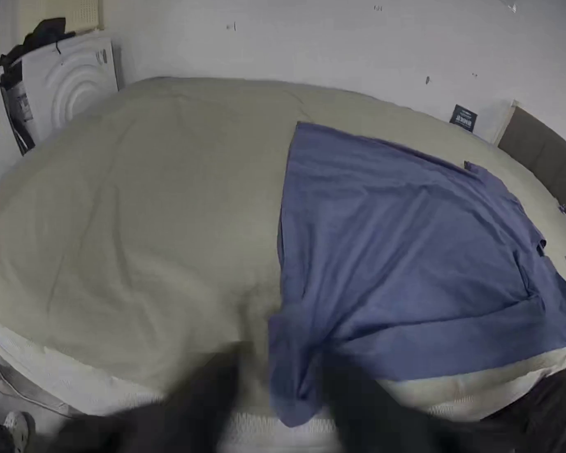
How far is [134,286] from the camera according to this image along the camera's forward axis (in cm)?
19.8

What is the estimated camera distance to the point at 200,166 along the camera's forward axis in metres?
0.336

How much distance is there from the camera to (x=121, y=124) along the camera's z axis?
1.529 ft

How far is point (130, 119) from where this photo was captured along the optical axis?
19.14 inches

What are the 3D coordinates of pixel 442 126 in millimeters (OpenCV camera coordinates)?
(698, -459, 822)

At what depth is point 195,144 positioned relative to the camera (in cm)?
38.7

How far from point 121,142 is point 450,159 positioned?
79.5 cm

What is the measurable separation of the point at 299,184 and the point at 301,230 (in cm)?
8.4

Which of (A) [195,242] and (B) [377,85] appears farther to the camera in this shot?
(B) [377,85]

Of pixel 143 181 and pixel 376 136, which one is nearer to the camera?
pixel 143 181

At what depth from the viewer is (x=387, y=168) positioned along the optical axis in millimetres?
370

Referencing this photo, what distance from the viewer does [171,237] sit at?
9.52 inches

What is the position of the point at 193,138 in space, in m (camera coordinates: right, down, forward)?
(-0.167, -0.167, 0.401)

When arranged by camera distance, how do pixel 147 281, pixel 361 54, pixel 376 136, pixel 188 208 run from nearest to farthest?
1. pixel 147 281
2. pixel 188 208
3. pixel 376 136
4. pixel 361 54

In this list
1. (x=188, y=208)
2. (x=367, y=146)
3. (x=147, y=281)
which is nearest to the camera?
(x=147, y=281)

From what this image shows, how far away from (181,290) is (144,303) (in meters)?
0.039

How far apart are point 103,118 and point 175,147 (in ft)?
1.299

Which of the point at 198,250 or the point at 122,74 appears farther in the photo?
the point at 122,74

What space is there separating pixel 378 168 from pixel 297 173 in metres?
0.145

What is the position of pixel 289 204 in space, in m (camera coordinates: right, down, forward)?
(0.008, -0.027, 0.289)

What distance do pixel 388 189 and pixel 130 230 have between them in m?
0.360

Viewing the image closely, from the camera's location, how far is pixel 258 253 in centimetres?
23.7

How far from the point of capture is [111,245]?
0.228 meters
